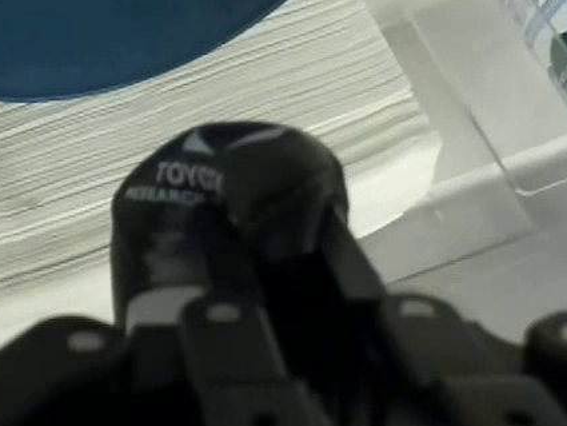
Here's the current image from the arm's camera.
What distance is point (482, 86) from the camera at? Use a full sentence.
The camera is separated from point (482, 86) by 54.7 cm.
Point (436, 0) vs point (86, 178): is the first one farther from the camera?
Yes.
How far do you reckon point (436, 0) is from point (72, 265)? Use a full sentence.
Going straight from point (436, 0) to point (72, 265) covers 25.0 cm.
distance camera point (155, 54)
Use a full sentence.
Along the camera's viewing axis, point (155, 54) is 37.5 cm out.
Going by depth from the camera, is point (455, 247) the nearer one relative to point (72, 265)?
No.
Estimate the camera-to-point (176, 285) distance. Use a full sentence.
The distance between the lens and point (176, 285) is 14.8 cm.
